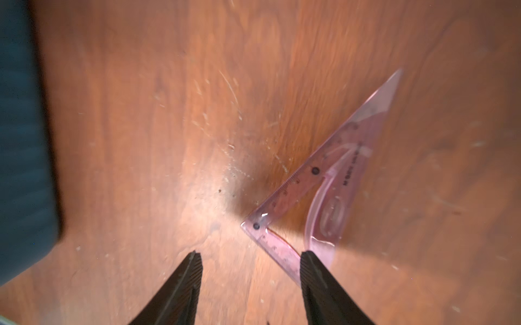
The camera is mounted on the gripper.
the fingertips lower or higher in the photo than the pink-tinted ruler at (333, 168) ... lower
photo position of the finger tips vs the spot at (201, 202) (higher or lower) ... lower
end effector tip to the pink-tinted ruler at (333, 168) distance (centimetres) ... 6.4
